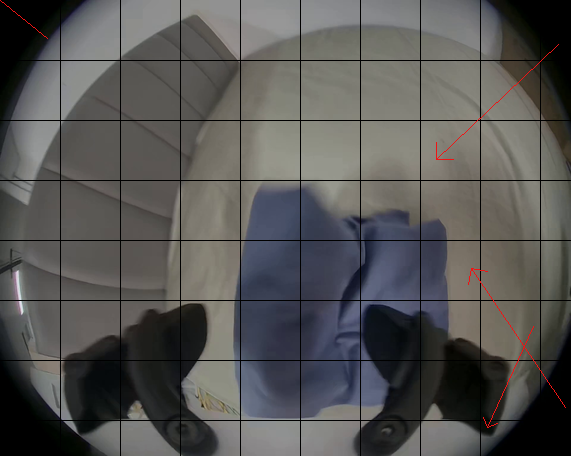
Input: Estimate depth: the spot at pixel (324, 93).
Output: around 24.5 cm
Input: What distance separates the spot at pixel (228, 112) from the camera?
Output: around 35.5 cm
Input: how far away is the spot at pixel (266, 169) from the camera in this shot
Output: around 25.1 cm
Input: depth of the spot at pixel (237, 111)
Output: around 33.7 cm
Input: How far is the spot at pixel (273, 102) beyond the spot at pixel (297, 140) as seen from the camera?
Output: around 5.2 cm
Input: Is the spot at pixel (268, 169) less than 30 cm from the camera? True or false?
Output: true
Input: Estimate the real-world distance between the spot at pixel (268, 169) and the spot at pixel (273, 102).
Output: around 18.1 cm
